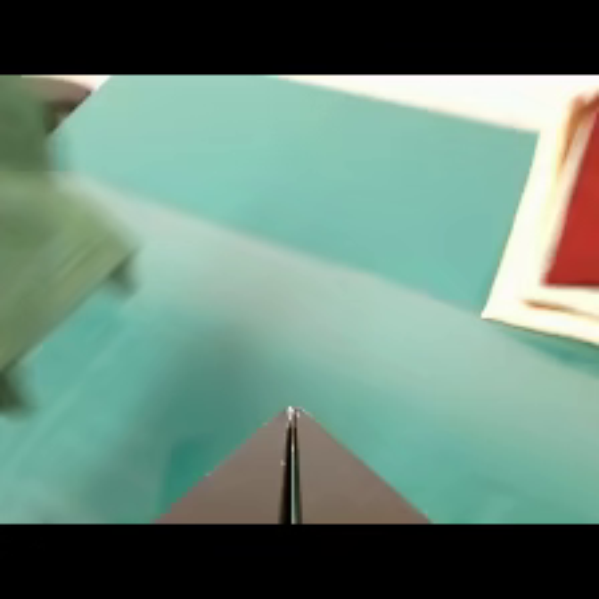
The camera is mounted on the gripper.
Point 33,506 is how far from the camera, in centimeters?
60.4 centimeters

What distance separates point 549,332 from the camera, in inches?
24.9 inches

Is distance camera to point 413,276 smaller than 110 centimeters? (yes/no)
Yes

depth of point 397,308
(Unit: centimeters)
68.1 centimeters

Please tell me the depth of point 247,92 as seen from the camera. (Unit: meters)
0.957 meters

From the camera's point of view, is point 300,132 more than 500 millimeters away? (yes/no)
Yes

